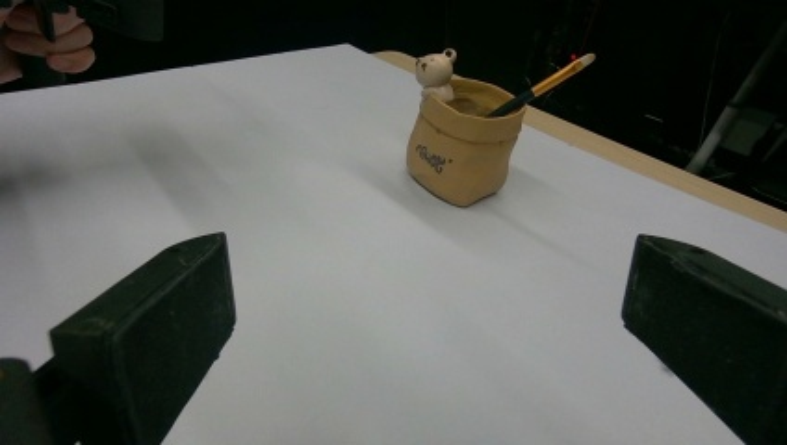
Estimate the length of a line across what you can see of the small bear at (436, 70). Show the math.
Real size: about 2.8 cm
Edge pixels: (436, 54), (436, 95)
Size in pixels = 95 - 54 = 41 px
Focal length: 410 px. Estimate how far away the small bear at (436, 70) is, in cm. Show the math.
Depth = focal length * real size / size in pixels = 410 * 2.8 / 41 = 28.0 cm
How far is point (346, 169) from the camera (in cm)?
35.1
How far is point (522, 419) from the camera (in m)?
0.189
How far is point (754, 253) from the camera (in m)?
0.298
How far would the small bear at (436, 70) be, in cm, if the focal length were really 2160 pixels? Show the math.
Depth = focal length * real size / size in pixels = 2160 * 2.8 / 41 = 147.5 cm
